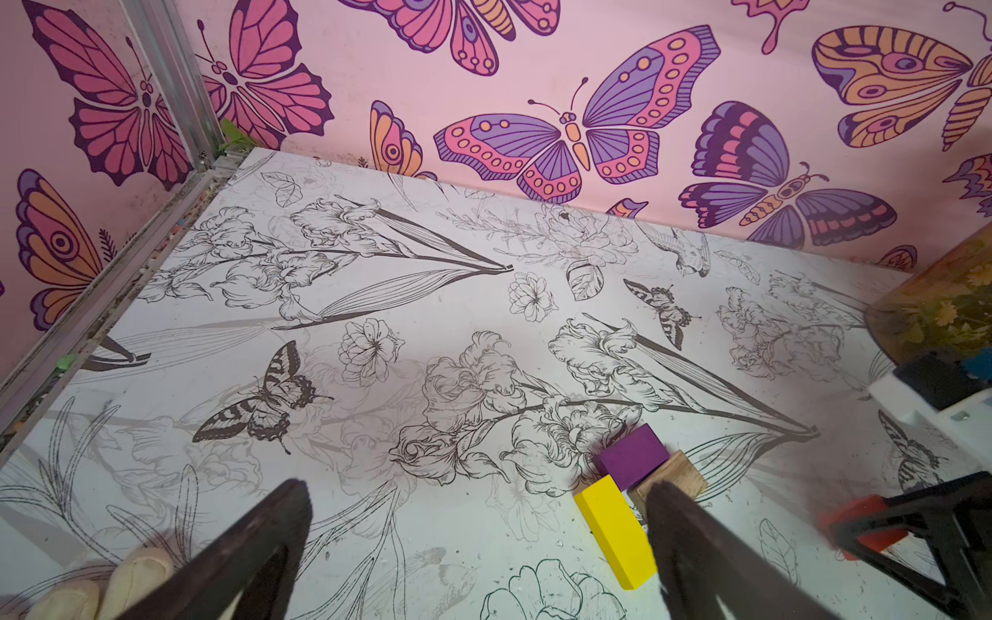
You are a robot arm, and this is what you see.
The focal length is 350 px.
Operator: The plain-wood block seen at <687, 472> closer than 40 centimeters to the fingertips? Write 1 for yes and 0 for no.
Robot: 1
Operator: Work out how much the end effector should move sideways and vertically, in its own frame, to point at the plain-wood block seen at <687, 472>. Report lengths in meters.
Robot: right: 0.169 meters, then down: 0.154 meters
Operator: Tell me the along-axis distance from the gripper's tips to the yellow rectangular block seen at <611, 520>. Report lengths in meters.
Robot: 0.096 meters
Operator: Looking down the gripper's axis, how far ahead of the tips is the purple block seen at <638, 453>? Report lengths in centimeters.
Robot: 14.0 centimeters
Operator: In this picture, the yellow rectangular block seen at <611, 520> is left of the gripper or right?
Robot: right
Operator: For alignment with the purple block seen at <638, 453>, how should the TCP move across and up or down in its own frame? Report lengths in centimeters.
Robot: right: 13.1 centimeters, then down: 14.3 centimeters
